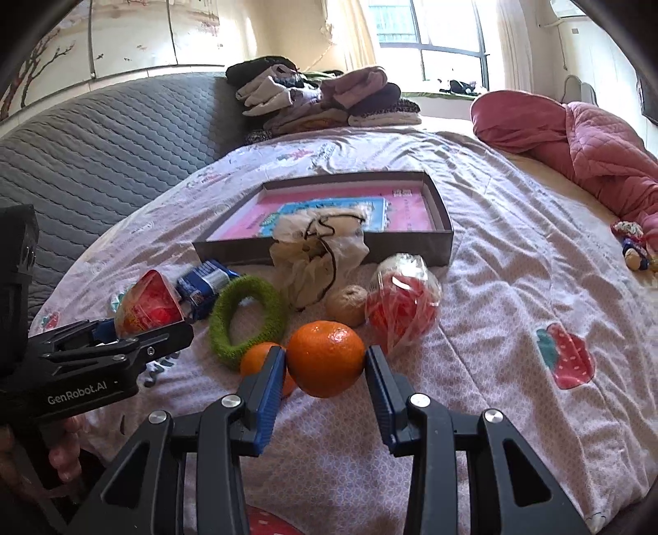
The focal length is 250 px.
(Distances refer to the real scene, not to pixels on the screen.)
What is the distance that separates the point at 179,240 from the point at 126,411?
0.994ft

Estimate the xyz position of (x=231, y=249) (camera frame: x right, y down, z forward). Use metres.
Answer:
(-0.110, -0.045, 0.276)

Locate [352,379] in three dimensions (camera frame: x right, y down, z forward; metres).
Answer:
(0.012, 0.041, 0.107)

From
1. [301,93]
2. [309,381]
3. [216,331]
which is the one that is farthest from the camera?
[301,93]

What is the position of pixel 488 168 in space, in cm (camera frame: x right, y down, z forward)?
(36.8, -27.2, 44.2)

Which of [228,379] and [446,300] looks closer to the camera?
[228,379]

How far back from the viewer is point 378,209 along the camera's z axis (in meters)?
0.336

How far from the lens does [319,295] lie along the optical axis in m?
0.191

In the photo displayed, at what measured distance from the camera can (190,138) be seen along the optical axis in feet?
2.910

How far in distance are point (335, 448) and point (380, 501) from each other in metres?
0.042

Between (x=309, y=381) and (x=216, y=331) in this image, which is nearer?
(x=309, y=381)

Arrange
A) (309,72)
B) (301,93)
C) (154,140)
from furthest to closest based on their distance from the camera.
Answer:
1. (309,72)
2. (301,93)
3. (154,140)

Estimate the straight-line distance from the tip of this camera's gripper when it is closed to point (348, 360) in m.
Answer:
0.027

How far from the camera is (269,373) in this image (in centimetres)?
8.9

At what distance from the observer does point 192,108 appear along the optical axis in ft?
2.841

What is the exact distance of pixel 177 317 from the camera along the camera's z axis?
15.1 cm

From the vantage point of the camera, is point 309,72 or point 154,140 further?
point 309,72

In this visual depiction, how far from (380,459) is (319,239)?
162 mm

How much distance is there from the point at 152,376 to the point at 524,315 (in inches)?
12.38

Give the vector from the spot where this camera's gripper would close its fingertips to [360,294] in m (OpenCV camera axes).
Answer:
(0.023, -0.032, 0.056)

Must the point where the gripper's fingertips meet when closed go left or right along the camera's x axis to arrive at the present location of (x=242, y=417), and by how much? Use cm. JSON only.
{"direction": "left", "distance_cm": 2.8}

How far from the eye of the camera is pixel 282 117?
3.829ft

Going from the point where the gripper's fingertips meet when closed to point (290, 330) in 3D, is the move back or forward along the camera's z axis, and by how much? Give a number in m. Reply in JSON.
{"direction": "forward", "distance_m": 0.068}

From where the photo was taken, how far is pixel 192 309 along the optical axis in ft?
0.717

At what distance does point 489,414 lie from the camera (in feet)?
0.200

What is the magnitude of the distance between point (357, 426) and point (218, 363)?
0.387 feet

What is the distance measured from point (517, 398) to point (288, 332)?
17.7 cm
